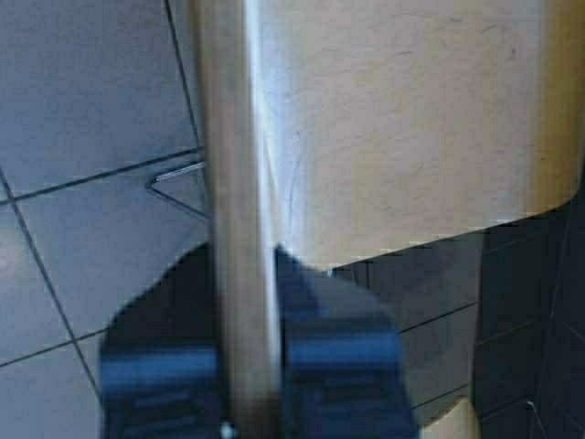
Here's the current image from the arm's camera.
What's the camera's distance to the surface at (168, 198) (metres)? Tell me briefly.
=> The camera sees the surface at (168, 198) at a depth of 0.942 m.
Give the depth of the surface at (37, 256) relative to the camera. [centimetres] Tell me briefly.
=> The estimated depth of the surface at (37, 256) from the camera is 91.7 cm.
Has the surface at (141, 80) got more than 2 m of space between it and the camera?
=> No
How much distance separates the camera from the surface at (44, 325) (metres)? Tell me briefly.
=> Along the camera's viewing axis, the surface at (44, 325) is 0.977 m out.
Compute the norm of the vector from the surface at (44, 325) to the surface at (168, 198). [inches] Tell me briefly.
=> distance from the surface at (44, 325) to the surface at (168, 198) is roughly 11.5 in
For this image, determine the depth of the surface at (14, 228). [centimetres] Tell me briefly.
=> Seen from the camera, the surface at (14, 228) lies at a depth of 88.2 cm.
